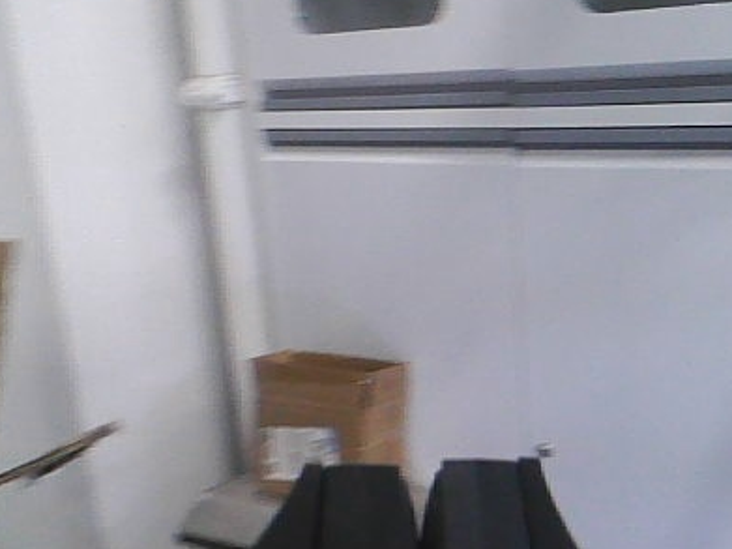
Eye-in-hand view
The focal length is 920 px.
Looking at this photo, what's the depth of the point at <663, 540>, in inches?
46.3 in
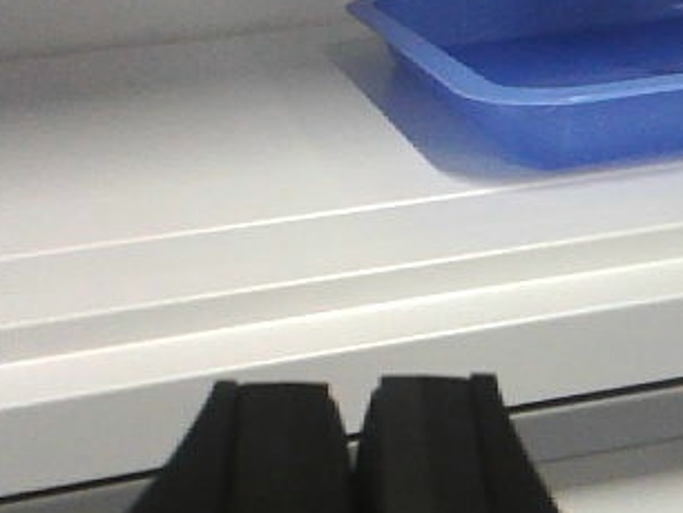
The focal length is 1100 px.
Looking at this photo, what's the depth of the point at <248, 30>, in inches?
27.5 in
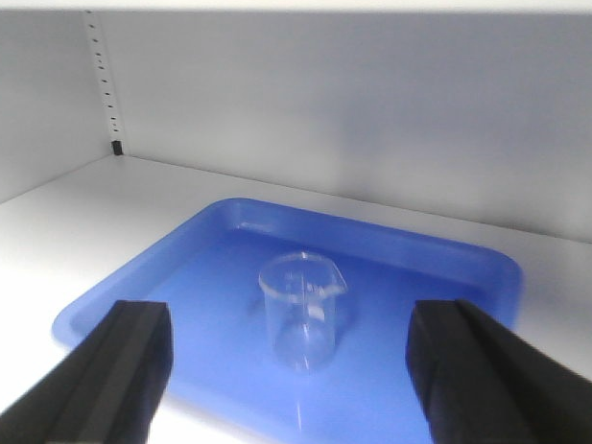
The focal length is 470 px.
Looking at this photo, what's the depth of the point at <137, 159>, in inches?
32.1 in
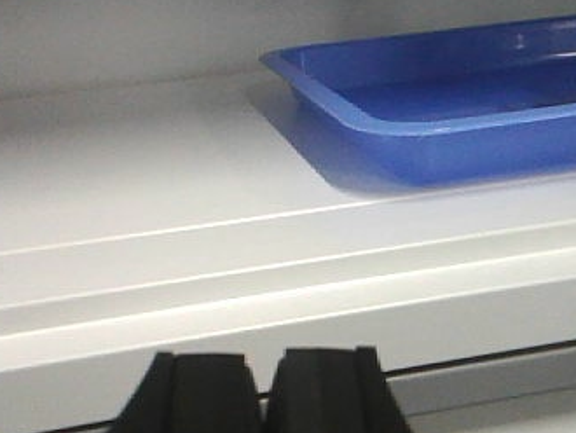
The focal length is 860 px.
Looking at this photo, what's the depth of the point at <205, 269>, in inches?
12.4 in
